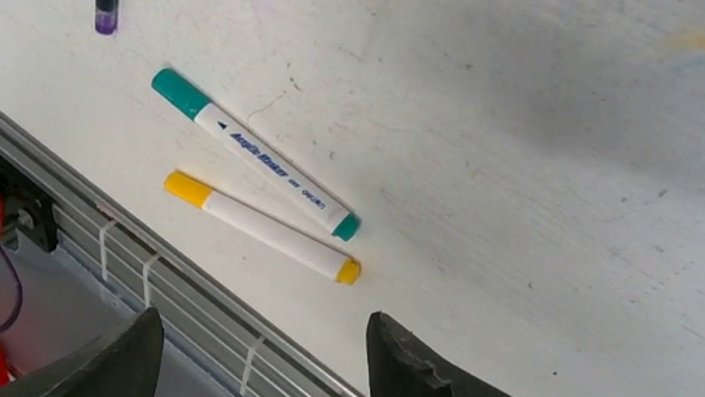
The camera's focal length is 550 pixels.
How far does the hand need to go straight ahead to be even with the slatted metal rail at <188, 302> (inches)? Answer in JSON.
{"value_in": 5.8}
Left or right: which way must the jaws travel to line up with the slatted metal rail at <188, 302>? Answer in JSON.
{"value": "left"}
